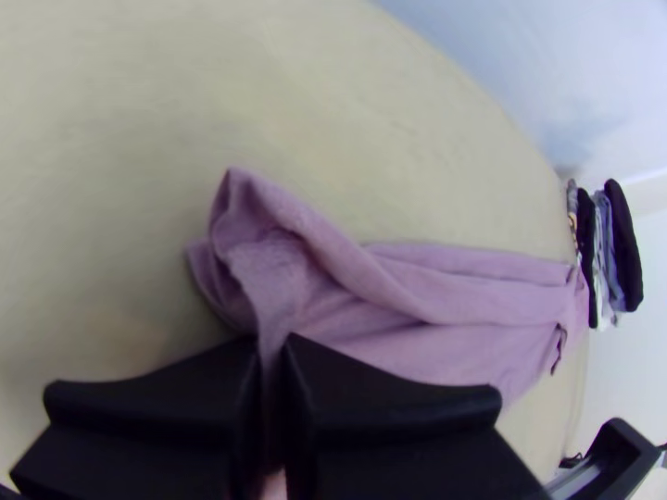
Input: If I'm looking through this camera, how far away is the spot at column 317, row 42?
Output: Maybe 15.5 cm.
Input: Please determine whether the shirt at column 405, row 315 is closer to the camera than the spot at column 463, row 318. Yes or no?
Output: yes
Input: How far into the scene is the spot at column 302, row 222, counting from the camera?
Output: 11.4 cm or so.
